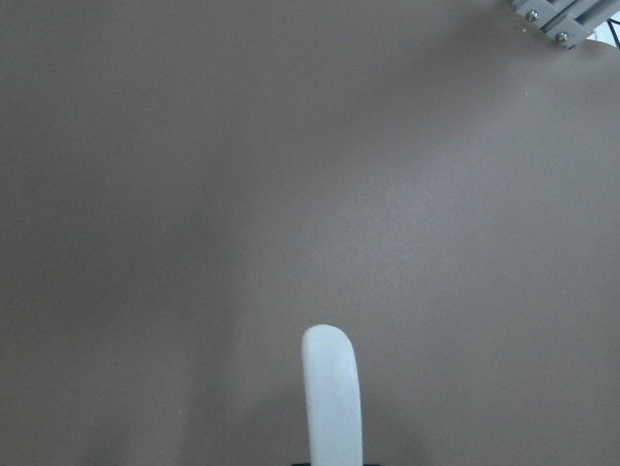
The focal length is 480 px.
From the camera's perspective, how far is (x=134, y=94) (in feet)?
0.86

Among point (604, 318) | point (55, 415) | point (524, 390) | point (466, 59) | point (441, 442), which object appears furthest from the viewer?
point (466, 59)

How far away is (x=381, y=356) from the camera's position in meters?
0.27

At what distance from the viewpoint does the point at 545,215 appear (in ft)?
1.15

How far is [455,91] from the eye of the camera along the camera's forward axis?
13.96 inches

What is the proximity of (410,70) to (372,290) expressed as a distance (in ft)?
0.54

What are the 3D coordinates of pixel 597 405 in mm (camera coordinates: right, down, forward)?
(188, 113, 316)

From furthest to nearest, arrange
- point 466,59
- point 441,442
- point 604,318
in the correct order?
point 466,59 → point 604,318 → point 441,442

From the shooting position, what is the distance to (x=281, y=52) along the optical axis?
30.8 cm

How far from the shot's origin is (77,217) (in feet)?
0.77

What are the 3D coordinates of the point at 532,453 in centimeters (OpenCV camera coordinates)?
(13.2, 13.1, 28.7)

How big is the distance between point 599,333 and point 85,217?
1.100 feet

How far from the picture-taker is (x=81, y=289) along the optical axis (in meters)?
0.23

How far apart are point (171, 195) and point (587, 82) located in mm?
369

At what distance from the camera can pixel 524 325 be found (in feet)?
1.03

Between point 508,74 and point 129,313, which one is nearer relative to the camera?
point 129,313

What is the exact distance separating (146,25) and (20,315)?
174mm

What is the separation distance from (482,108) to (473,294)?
0.474 ft

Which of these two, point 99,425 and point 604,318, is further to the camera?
point 604,318

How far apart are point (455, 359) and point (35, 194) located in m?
0.24

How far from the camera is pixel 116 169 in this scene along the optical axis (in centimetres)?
24.8

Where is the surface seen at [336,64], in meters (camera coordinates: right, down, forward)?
(0.018, -0.112, 0.322)

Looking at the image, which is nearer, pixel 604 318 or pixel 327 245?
pixel 327 245
